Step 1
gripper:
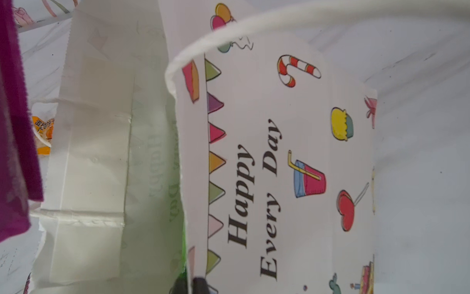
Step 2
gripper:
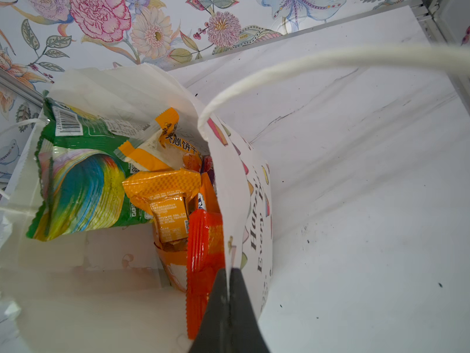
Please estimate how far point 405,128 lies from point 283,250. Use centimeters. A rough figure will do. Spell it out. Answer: Twenty-eight centimetres
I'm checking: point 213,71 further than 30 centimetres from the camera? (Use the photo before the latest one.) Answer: No
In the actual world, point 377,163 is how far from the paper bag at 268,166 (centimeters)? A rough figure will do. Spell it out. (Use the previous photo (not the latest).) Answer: Twenty-five centimetres
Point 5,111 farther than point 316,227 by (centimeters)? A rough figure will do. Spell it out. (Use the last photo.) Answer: Twenty-nine centimetres
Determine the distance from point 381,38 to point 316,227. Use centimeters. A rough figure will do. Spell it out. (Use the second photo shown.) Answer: Forty centimetres
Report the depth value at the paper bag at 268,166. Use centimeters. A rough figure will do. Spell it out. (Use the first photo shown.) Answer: Fifteen centimetres
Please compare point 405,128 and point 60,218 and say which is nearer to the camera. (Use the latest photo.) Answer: Point 60,218
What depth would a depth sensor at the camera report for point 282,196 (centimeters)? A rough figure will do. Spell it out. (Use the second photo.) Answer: Thirty-five centimetres
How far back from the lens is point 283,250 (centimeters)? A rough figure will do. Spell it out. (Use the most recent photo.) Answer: Thirty-three centimetres
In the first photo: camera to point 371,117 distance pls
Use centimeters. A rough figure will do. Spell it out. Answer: Twenty-eight centimetres
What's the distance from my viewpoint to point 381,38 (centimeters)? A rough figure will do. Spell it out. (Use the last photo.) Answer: Forty-one centimetres
